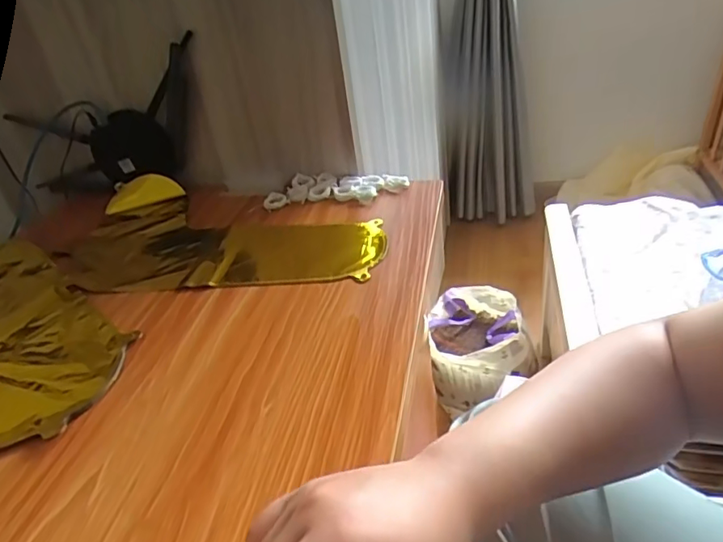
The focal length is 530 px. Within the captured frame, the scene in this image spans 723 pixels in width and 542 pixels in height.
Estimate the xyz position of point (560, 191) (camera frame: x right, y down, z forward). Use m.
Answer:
(0.767, -0.307, 2.012)

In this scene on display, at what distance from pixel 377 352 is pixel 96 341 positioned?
0.26 metres

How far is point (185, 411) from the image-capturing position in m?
0.40

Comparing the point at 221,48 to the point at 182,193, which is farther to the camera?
the point at 182,193

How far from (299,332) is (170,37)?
16.77 inches

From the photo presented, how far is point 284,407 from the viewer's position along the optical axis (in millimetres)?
392

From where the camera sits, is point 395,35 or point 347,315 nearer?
point 347,315

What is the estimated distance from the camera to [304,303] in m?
0.49

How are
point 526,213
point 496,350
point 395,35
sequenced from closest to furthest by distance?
point 395,35, point 496,350, point 526,213

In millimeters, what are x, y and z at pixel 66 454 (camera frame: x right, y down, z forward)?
(-209, 130, 376)

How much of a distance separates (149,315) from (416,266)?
0.858 ft

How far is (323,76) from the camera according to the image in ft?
2.08

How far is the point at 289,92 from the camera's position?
653 millimetres

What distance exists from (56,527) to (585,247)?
3.203 feet

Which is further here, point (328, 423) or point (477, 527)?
point (328, 423)

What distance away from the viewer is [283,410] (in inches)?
15.28

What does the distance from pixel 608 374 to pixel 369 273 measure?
0.24 meters

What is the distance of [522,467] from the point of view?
0.29m

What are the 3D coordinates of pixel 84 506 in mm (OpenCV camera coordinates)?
(-177, 150, 339)

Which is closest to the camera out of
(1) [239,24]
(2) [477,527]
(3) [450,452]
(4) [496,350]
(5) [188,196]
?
(2) [477,527]

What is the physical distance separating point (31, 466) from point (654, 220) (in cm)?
116.4

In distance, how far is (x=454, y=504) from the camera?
0.843 ft

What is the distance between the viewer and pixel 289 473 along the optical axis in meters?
0.34
